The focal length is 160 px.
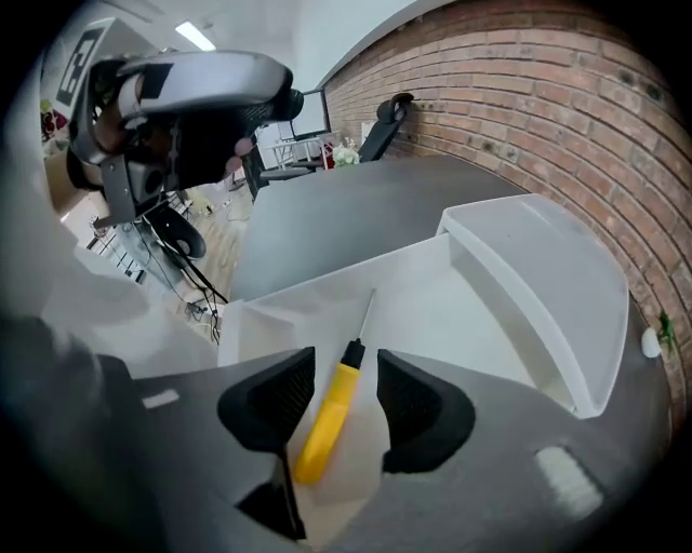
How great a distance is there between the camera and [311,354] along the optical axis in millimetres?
94

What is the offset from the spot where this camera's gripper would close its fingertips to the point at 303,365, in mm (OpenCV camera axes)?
(-16, 0, -24)

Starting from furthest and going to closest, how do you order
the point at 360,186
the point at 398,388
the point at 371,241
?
the point at 360,186 > the point at 371,241 > the point at 398,388

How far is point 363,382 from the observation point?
12.2 cm

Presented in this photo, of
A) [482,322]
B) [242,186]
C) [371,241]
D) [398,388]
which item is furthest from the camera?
[242,186]

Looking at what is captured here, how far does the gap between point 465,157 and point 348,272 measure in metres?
0.758

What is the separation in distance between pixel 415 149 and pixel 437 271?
946mm

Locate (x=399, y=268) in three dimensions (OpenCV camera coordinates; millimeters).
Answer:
(49, -2, 141)

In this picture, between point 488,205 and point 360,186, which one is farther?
point 360,186

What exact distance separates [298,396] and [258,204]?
1.507 ft

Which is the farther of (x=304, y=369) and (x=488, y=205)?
(x=488, y=205)

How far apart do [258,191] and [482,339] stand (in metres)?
0.629

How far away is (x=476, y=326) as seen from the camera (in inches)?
4.64

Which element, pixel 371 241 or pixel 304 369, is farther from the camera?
pixel 371 241

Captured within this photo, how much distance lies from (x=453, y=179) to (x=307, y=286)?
0.486 metres

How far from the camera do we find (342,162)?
0.815m

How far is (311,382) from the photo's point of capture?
94 mm

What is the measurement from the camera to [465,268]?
132 mm

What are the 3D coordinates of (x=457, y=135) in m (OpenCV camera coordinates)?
(0.464, -0.553, 0.470)

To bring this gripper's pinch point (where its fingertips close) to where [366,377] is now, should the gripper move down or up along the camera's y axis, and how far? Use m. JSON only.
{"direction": "down", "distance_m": 0.038}

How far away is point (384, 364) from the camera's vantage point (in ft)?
0.278

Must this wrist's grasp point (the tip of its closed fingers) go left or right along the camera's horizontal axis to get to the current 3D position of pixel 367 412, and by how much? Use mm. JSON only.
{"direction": "right", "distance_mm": 26}

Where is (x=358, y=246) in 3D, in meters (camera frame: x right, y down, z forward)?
(0.021, -0.035, 0.236)

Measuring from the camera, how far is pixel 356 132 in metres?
1.320

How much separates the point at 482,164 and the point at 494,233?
607mm

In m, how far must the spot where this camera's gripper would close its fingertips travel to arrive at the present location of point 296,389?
0.038

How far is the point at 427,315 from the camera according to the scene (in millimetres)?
141
